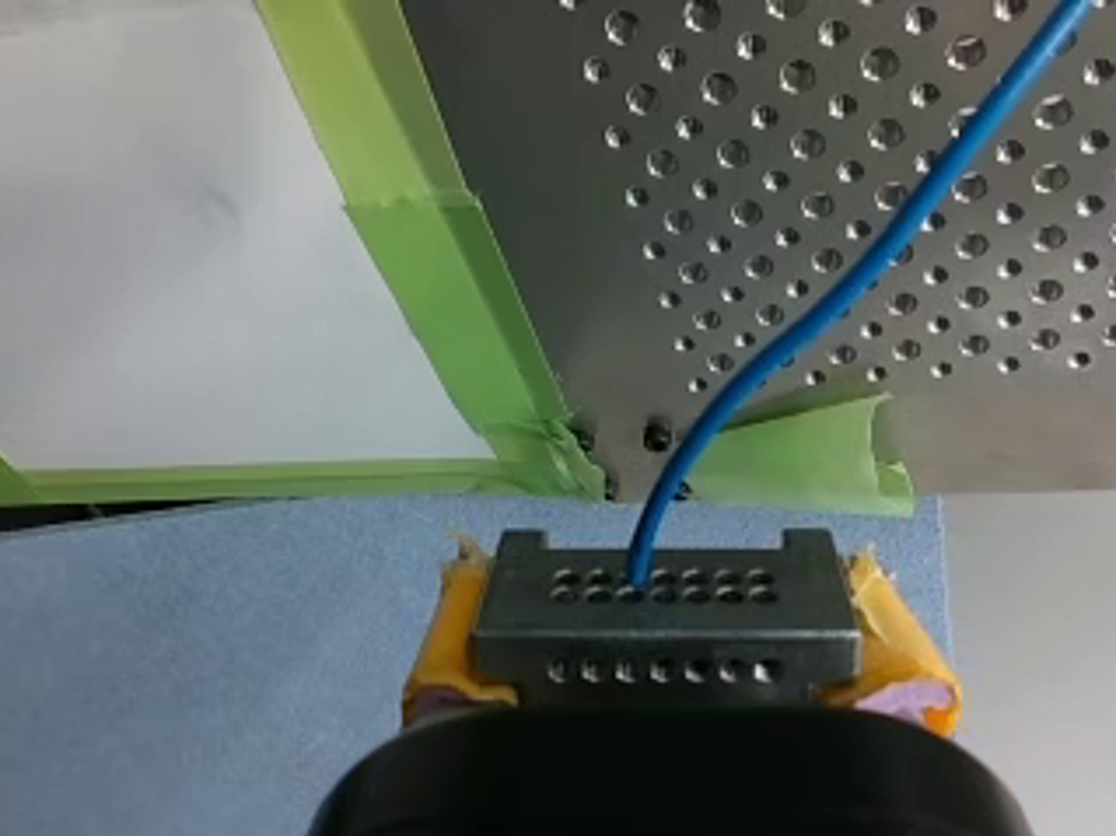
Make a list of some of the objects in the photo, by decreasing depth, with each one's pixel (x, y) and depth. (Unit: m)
- green tape: [344, 477], 0.454 m
- green tape: [547, 456], 0.411 m
- green tape: [823, 459], 0.369 m
- green tape: [442, 264], 0.338 m
- green tape: [355, 71], 0.285 m

